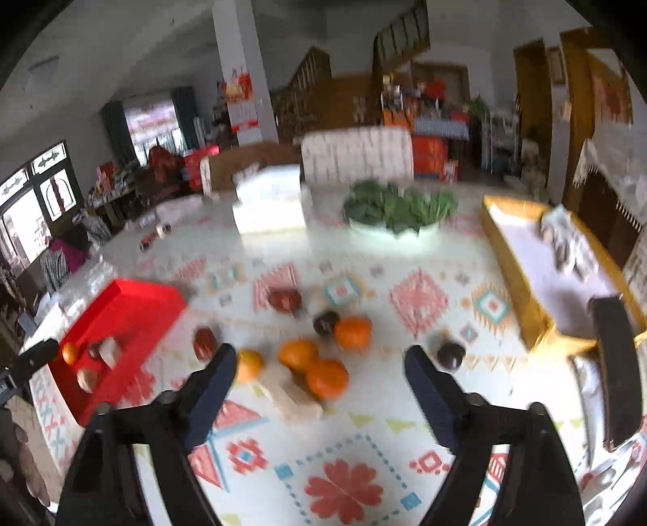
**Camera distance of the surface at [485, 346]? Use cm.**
Approximately 20.0 centimeters.

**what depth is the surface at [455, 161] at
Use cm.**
About 239.6 centimeters from the camera.

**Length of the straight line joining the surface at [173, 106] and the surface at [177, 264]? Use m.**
They're about 6.692 meters apart.

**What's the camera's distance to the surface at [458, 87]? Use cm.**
Close to 288.5 centimeters.

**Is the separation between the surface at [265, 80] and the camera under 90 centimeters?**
no

